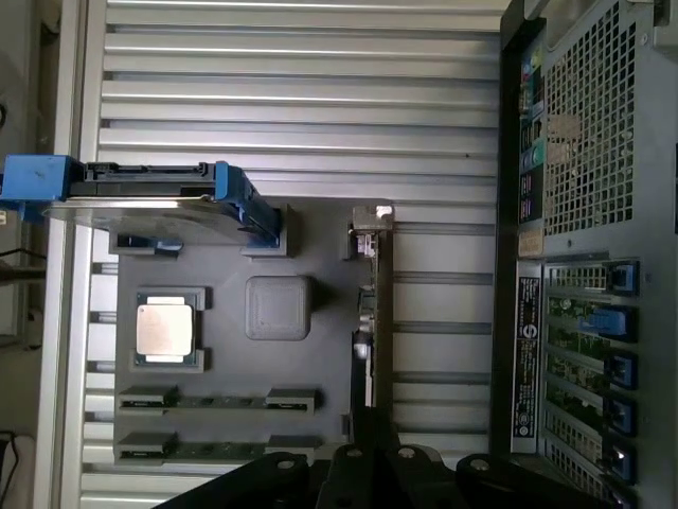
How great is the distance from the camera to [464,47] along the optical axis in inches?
13.36

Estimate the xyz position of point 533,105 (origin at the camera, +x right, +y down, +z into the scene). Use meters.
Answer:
(0.139, -0.110, 0.294)

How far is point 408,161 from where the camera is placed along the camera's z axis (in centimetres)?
33.6

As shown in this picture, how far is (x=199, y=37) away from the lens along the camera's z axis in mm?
345

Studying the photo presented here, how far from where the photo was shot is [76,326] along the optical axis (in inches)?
13.17

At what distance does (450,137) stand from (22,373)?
1.353 meters

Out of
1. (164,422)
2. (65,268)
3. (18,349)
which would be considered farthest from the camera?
(18,349)

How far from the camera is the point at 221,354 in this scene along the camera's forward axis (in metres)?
0.321

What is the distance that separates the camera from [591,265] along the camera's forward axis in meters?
0.252

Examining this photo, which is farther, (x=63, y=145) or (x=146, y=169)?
(x=63, y=145)

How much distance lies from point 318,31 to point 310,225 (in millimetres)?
162

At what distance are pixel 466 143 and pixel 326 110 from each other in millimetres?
116

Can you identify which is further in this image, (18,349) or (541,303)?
(18,349)

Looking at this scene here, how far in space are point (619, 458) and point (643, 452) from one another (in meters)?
0.015

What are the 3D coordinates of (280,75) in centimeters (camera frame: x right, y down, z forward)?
(-4.8, -15.1, 34.2)

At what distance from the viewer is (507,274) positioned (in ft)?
1.032

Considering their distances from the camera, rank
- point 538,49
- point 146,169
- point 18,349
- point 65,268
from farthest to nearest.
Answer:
point 18,349 → point 65,268 → point 538,49 → point 146,169

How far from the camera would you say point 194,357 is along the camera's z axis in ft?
1.019

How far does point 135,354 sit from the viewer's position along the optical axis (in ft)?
1.020

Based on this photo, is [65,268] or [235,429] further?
[65,268]

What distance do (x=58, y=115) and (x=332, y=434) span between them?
342 mm

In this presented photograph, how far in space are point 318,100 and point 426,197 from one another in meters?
0.119

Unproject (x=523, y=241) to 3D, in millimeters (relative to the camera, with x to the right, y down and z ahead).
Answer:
(135, -13, 302)
